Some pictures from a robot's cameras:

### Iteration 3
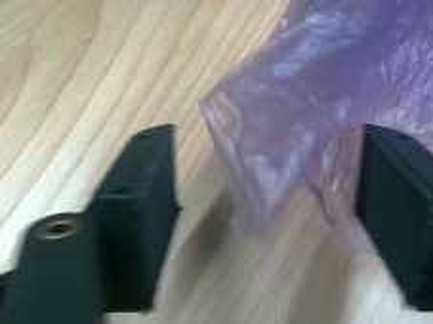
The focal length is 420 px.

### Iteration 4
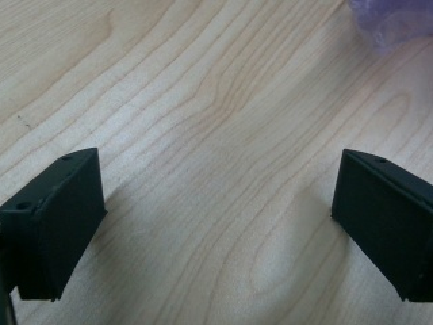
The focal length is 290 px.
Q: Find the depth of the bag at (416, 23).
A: 5.6 inches.
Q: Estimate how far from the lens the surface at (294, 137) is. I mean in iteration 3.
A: 4.6 inches.

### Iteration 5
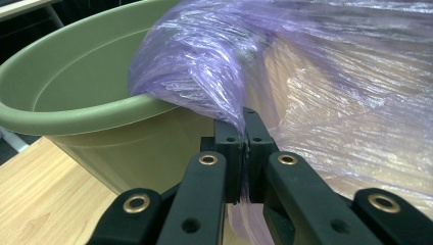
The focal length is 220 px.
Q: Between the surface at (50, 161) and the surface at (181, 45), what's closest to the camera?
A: The surface at (181, 45).
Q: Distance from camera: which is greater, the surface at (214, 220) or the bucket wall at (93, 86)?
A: The bucket wall at (93, 86).
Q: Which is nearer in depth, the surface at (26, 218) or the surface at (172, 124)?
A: The surface at (172, 124).
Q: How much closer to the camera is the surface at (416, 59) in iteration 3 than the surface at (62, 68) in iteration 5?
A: 3.4 inches.
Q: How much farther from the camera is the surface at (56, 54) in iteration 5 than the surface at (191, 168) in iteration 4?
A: 4.3 inches.
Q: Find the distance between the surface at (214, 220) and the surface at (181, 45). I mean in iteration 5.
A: 3.7 inches.
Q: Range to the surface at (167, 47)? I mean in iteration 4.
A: 5.3 inches.
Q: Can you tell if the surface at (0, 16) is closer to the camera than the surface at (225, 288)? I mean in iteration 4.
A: No.
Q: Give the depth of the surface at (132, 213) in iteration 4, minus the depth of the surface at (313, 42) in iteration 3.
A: -1.5 inches.
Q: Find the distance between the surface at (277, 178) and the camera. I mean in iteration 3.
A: 4.2 inches.
